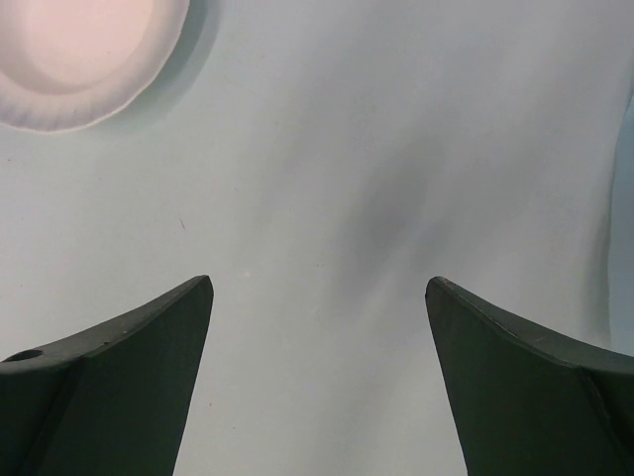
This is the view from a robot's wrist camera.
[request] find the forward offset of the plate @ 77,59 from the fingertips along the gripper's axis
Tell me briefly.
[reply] 26 cm forward.
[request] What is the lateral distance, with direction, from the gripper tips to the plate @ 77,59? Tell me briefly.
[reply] About 21 cm left.
